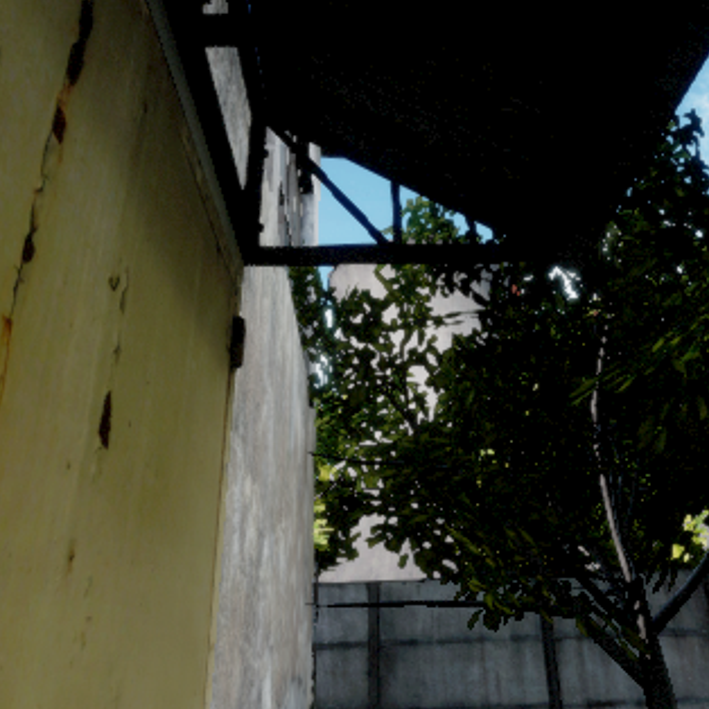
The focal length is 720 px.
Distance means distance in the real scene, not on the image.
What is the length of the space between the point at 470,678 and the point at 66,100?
1303 centimetres

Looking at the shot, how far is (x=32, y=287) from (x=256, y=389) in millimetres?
2871

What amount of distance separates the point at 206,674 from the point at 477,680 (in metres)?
11.2

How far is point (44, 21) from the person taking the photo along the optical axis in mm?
1157

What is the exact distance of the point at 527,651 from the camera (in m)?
12.9

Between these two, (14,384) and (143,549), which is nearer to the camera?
(14,384)

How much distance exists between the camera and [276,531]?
16.8 ft

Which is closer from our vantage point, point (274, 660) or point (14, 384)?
point (14, 384)

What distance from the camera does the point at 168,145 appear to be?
196 centimetres

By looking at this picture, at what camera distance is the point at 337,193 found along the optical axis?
3517 millimetres

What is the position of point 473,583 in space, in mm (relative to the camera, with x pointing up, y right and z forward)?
(-1579, 872, 5571)

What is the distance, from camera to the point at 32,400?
1.22 meters

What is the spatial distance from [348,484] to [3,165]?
1887cm

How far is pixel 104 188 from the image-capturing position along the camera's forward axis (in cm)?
149

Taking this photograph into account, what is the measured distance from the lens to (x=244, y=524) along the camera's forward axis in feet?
12.2

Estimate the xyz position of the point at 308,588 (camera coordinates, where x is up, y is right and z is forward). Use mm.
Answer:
(-2367, -466, 8320)

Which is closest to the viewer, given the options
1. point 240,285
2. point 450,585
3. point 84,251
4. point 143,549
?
point 84,251

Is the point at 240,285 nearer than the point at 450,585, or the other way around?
the point at 240,285

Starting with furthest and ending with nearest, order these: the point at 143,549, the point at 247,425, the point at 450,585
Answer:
the point at 450,585
the point at 247,425
the point at 143,549

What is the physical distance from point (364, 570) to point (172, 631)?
71.6m

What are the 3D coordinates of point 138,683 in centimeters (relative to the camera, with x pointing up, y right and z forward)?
(-74, -50, 189)

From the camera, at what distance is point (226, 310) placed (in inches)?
116

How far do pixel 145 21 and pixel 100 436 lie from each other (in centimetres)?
100
